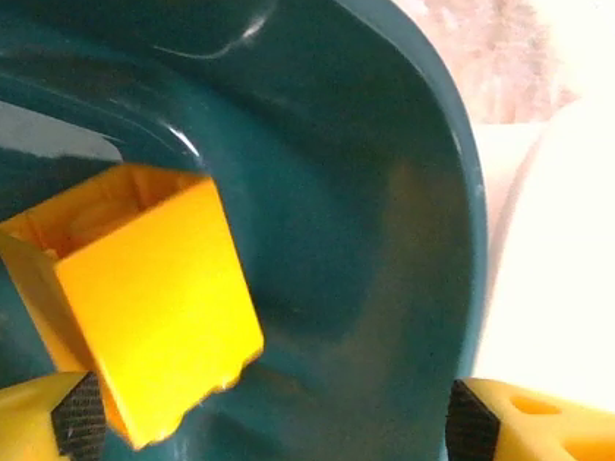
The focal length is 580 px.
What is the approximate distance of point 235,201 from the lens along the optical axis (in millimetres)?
134

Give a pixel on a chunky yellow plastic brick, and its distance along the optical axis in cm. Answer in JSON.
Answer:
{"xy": [142, 299], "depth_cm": 9.6}

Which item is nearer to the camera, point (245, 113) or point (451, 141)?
point (451, 141)

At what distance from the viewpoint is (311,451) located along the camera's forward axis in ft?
0.420

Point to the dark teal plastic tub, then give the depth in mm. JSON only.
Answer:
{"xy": [384, 130], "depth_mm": 103}

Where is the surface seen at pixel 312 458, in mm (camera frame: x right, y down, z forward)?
(1, 49, 128)

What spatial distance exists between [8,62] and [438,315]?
0.093 m

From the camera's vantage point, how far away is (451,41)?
0.210 meters

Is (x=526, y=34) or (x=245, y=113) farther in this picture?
(x=526, y=34)

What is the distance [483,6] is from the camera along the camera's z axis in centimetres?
22.2

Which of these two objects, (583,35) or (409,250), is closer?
(409,250)

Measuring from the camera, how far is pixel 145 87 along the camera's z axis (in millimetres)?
114

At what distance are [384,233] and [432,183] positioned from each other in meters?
0.016

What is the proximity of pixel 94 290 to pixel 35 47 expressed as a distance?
0.045m

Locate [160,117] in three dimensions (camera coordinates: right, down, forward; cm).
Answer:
(-3.1, -2.4, 12.0)

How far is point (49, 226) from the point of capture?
0.105 meters

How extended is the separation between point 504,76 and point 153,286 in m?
0.196

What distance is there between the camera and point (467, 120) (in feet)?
0.325

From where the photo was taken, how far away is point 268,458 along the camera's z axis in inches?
5.27
